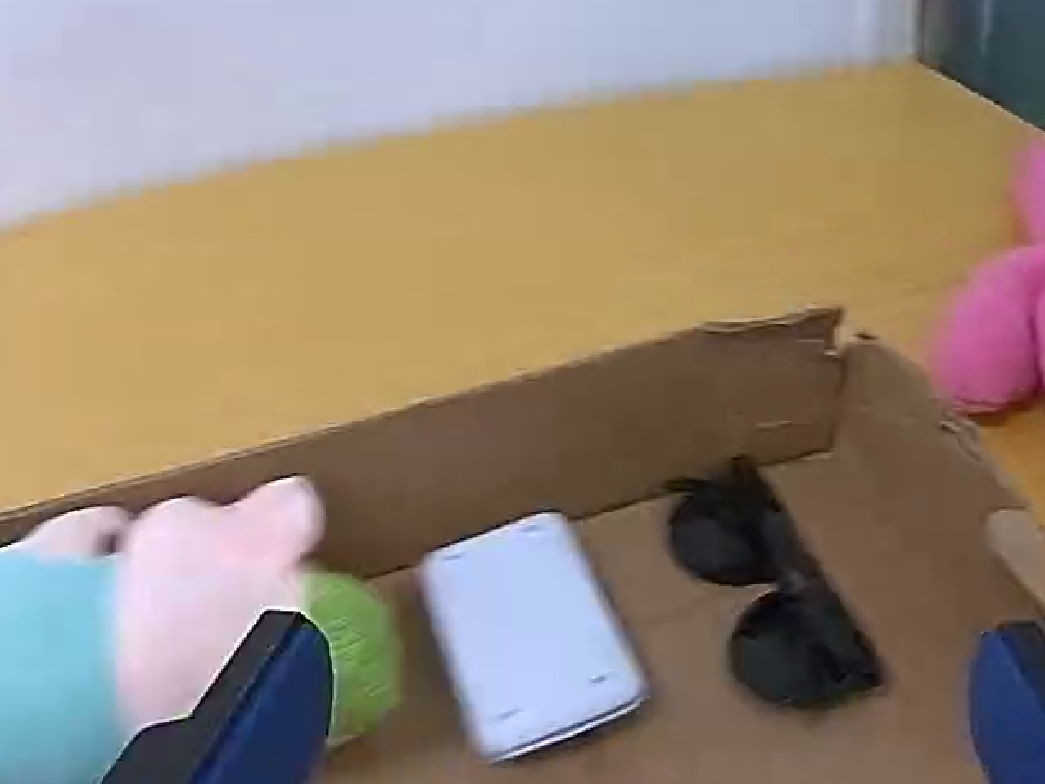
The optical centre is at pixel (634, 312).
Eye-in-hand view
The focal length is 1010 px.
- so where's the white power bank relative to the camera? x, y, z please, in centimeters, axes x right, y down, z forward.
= (-3.8, 11.8, 36.1)
